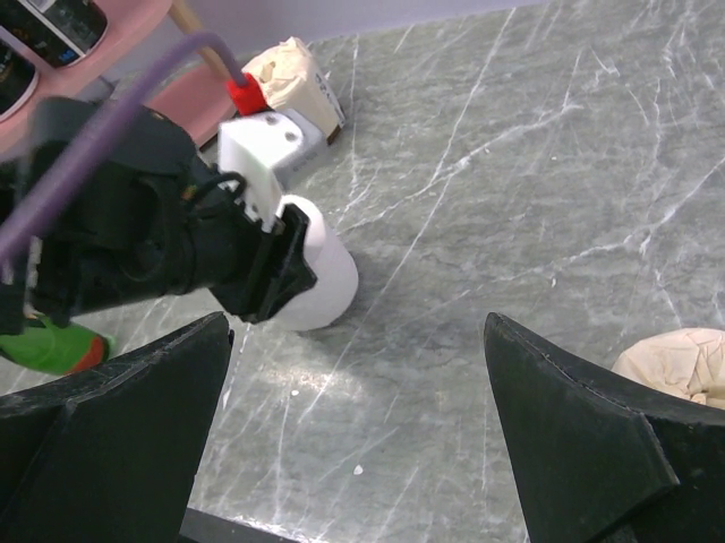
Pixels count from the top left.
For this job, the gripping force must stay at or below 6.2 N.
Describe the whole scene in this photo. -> A grey marble-patterned surface is seen from above, with a black robotic gripper at a white cylindrical roll on the left. A green object lies near the left edge, and crumpled beige items sit near the top and at the right edge. Part of a pink shelf holding dark cylindrical containers shows in the top left corner.
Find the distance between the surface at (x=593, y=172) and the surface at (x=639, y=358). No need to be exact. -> 10 in
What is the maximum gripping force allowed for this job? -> 6.2 N
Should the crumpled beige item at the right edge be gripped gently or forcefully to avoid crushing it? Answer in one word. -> Gently
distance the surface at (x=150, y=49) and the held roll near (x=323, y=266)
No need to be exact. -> 28 in
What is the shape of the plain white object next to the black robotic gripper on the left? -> Cylindrical, like a roll
